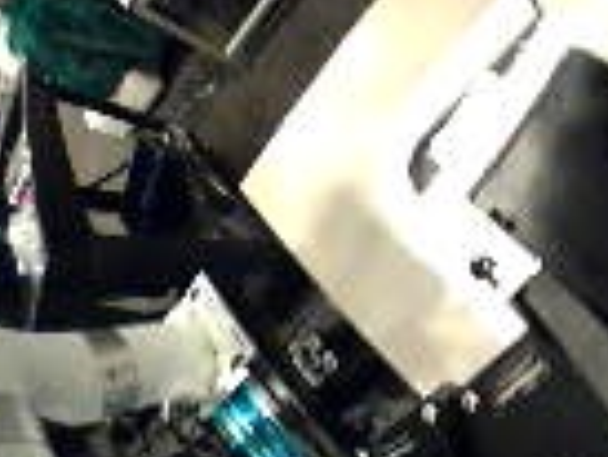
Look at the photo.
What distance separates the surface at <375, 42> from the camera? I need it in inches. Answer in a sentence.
Along the camera's viewing axis, the surface at <375, 42> is 15.5 inches out.
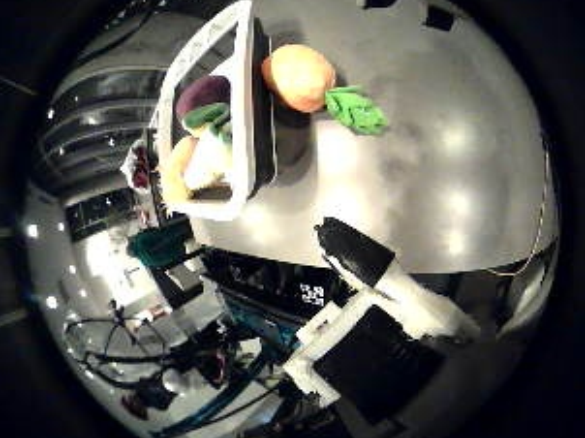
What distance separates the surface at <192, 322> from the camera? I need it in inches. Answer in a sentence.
Along the camera's viewing axis, the surface at <192, 322> is 12.6 inches out.
